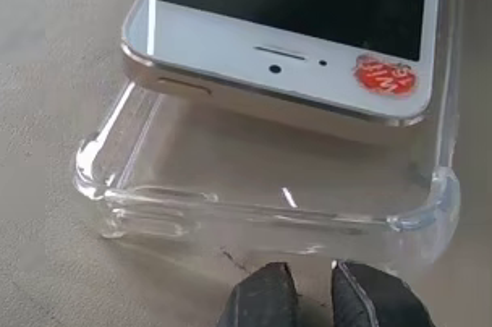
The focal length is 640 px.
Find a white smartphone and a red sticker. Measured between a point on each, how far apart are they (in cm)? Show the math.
White smartphone: at (287, 5), depth ≈ 11.7 cm
Red sticker: at (387, 78), depth ≈ 10.9 cm
Gap across the image ≈ 2.3 cm
Depth gap = 11.7 − 10.9 = 0.8 cm
Straight-line distance = √(gap across the image² + depth gap²) = √(2.3² + 0.8²) = 2.4 cm
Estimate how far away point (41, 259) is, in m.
0.106
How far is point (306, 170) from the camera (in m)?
0.119
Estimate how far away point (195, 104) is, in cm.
12.6
